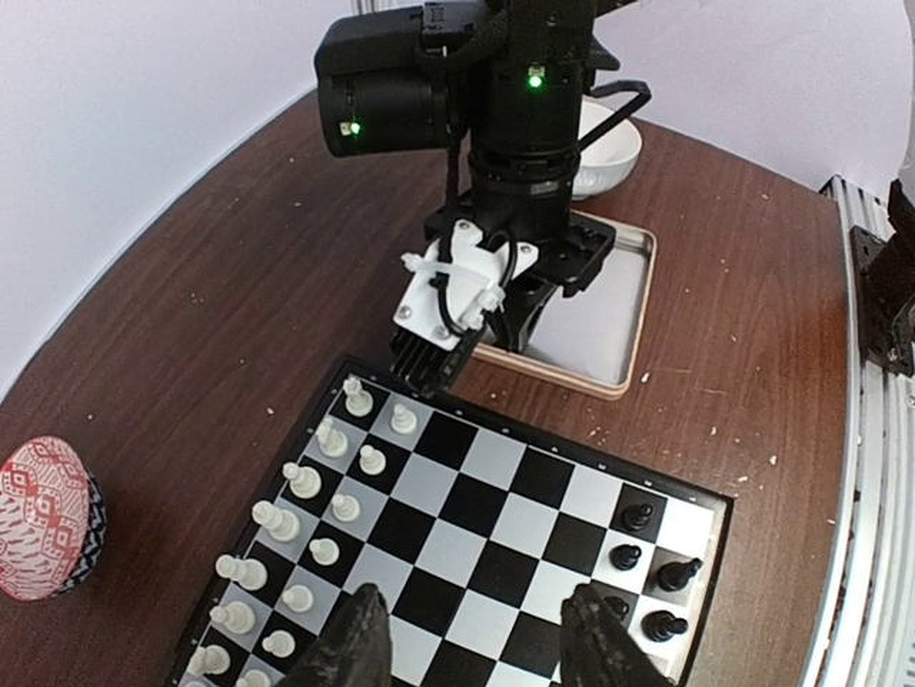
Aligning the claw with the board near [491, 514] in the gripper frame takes 0.9 centimeters to the right and 10.8 centimeters down.
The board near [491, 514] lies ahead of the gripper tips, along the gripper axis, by 14.6 centimeters.
